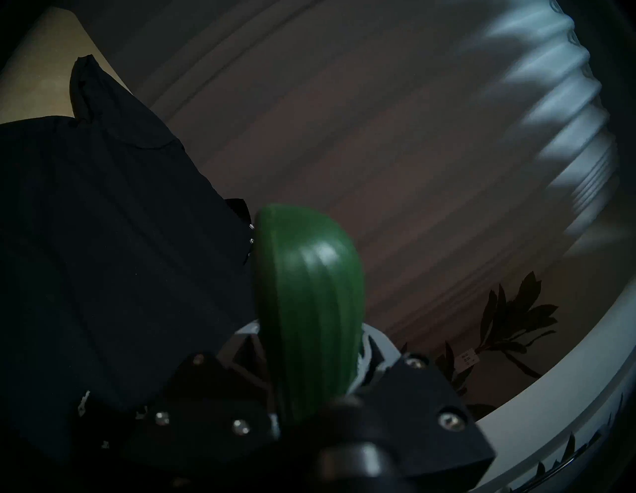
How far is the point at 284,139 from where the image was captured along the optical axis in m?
0.921

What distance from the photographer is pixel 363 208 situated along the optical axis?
106.8 cm

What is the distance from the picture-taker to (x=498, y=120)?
0.968 metres

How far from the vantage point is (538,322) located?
0.961 m

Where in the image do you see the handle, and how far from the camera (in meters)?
[309,309], 0.066 meters

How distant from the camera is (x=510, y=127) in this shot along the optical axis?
3.226ft

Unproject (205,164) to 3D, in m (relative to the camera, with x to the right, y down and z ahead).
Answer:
(-0.430, -0.317, 0.920)

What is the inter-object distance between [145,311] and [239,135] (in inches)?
34.97

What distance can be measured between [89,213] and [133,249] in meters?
0.042

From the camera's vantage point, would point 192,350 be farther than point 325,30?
No

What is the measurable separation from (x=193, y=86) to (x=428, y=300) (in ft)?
4.729

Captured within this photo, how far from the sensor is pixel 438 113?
0.941m

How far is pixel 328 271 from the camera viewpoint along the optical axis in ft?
0.226

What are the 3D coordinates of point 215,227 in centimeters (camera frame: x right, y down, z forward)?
(-13.1, -2.3, 31.2)

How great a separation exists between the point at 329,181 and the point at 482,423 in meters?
1.035

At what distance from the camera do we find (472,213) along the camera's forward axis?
1.103 m

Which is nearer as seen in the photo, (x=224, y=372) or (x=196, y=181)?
(x=224, y=372)

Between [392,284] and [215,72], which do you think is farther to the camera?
[392,284]
